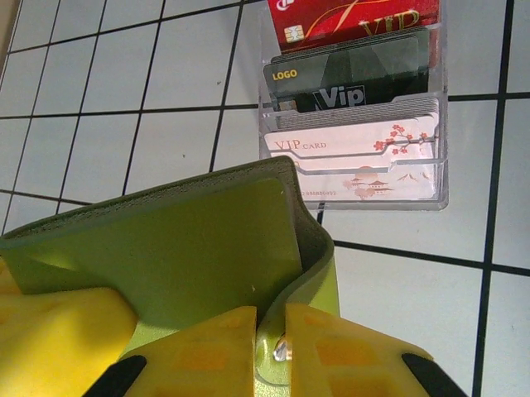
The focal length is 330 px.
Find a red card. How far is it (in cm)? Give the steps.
Pixel: (306, 24)
Opposite edges: (275, 26), (412, 26)
Apparent size = 412 - 275 = 137 px
True size ≈ 7.5 cm
Distance from the camera = focal length × true size / apparent size = 330 × 7.5 / 137 = 18.1 cm
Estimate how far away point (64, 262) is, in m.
0.081
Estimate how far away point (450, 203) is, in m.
0.193
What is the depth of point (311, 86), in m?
0.192
